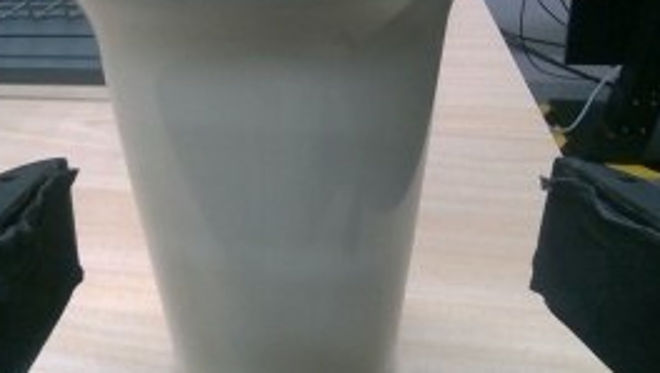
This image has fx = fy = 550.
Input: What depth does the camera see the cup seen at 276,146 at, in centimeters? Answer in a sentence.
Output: Judging by eye, the cup seen at 276,146 is 10.2 cm from the camera.
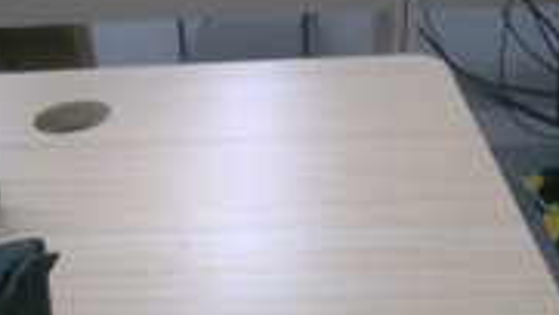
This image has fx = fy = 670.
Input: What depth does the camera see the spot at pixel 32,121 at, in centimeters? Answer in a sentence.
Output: Judging by eye, the spot at pixel 32,121 is 43.3 cm from the camera.
